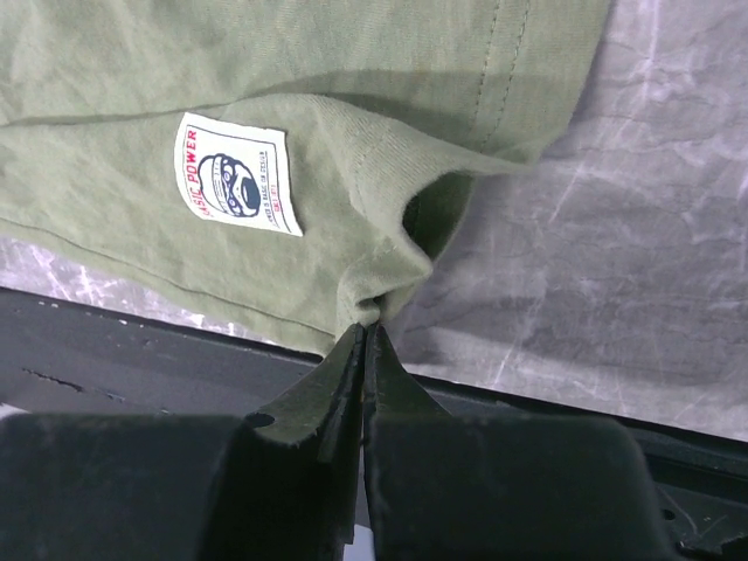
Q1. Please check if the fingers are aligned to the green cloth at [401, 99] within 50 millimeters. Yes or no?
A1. No.

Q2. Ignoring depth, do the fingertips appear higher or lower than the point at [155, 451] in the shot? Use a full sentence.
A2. In the shot, the fingertips appear higher than the point at [155, 451].

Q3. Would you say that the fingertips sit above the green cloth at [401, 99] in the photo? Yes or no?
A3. No.

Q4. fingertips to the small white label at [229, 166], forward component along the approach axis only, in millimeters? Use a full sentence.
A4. The forward distance from the fingertips along the tool axis to the small white label at [229, 166] is 39 millimeters.

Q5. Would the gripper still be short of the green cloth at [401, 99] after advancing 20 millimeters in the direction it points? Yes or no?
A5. Yes.

